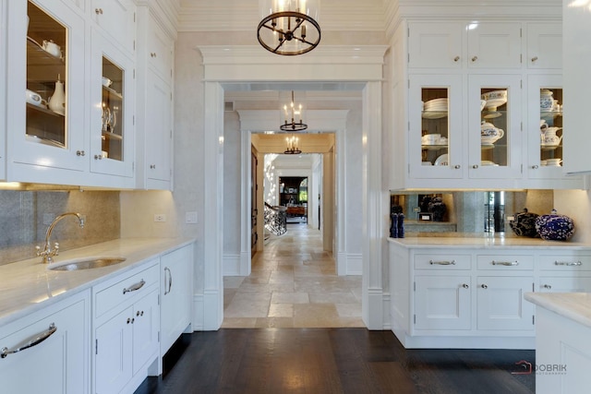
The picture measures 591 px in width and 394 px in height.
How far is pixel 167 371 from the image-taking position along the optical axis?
7.93ft

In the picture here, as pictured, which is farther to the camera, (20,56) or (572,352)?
(20,56)

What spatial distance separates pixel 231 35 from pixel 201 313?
113 inches

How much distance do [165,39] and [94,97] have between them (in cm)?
137

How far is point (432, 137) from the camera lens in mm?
2918

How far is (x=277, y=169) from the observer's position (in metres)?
16.4

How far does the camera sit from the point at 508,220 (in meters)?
3.32

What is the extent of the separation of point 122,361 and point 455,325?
2546mm

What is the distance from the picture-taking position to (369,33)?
10.7 feet

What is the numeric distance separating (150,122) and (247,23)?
146cm

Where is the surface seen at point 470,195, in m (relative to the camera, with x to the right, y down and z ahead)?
(1.86, -0.02, 3.31)

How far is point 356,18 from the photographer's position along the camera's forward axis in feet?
10.5

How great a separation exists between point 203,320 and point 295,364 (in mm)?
1127

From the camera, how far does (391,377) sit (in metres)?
2.36

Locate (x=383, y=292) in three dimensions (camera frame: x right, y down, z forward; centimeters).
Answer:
(91, 98, 321)

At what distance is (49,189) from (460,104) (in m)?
3.40

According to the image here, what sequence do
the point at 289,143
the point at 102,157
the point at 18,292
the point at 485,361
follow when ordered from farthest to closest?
1. the point at 289,143
2. the point at 485,361
3. the point at 102,157
4. the point at 18,292

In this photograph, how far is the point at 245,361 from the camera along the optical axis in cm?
258

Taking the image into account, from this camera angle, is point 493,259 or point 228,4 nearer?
point 493,259

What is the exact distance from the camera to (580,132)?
115cm

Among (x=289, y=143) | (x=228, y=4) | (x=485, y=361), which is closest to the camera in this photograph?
(x=485, y=361)

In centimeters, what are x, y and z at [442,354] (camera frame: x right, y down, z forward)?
(127, 137, 270)
